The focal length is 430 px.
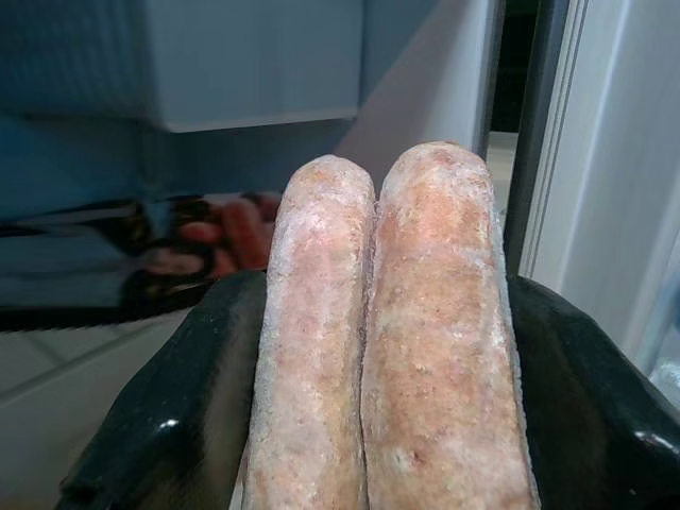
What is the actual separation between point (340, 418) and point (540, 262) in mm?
295

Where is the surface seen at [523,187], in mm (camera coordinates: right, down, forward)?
(131, -49, 314)

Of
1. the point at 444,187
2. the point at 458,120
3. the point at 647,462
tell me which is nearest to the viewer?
the point at 647,462

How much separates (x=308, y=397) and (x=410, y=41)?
31.2cm

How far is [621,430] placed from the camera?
5.5cm

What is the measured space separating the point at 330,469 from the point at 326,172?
55 millimetres

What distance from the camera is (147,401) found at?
0.059 m

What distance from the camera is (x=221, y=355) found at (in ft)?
0.210

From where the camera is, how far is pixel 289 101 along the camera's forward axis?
0.278 meters

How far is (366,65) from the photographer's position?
33.5 centimetres

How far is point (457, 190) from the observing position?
0.250ft

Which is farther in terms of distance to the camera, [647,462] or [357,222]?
[357,222]

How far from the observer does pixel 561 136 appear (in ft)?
0.937

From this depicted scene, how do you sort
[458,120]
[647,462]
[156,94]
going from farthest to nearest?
[458,120], [156,94], [647,462]

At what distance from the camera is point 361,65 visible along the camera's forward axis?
33.9 cm

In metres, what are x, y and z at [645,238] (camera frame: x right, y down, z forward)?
(0.194, -0.010, 0.275)

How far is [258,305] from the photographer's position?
7.7 cm

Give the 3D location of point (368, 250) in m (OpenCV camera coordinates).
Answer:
(0.005, -0.001, 0.079)

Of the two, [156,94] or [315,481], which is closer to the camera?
[315,481]

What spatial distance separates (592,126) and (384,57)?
15.6cm

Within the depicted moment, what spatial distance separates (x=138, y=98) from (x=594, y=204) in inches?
11.44
